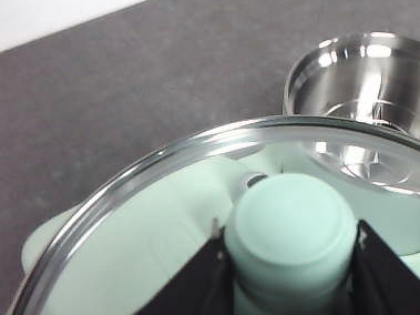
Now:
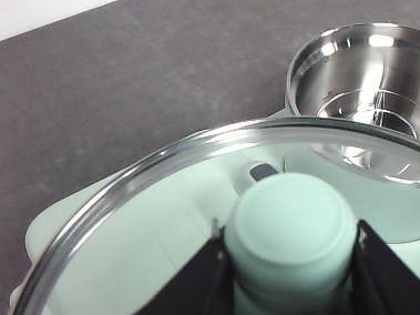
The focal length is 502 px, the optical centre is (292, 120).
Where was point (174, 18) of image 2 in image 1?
[172, 28]
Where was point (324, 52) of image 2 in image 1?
[321, 63]
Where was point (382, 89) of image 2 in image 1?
[381, 99]
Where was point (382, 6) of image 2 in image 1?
[380, 15]
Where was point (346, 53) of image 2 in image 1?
[343, 64]
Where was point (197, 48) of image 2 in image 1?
[195, 58]
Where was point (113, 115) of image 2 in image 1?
[111, 127]
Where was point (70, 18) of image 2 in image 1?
[67, 29]
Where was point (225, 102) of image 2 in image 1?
[223, 113]
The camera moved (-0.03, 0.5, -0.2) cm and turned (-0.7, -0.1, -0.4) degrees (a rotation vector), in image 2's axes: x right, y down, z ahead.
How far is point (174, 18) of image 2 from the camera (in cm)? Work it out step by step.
Match in image 1: (172, 28)
Lens distortion: small
Corrected for the turn = (172, 28) rotated by (0.7, 0.1, 0.4) degrees = (173, 21)
Shift in y = 21 - 18 = 3 px, too small to triangulate
Estimated depth ≈ 63.5 cm
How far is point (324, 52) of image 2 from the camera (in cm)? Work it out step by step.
Match in image 1: (321, 63)
Lens distortion: small
Corrected for the turn = (321, 63) rotated by (0.7, 0.1, 0.4) degrees = (322, 57)
Shift in y = 57 - 52 = 5 px, too small to triangulate
Estimated depth ≈ 39.7 cm
